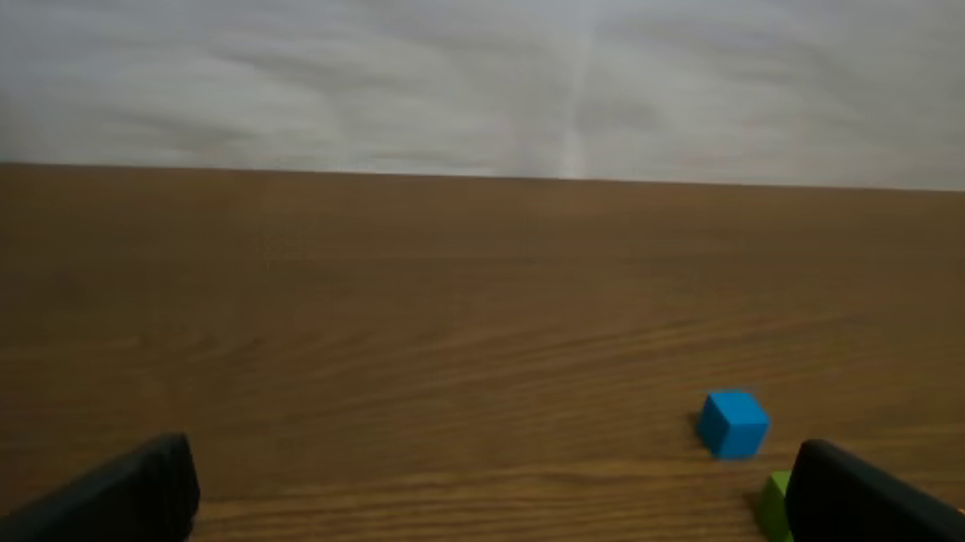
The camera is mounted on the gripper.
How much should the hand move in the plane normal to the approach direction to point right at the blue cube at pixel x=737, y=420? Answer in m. right by 0.127 m and down by 0.163 m
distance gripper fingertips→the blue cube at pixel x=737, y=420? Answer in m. 0.288 m
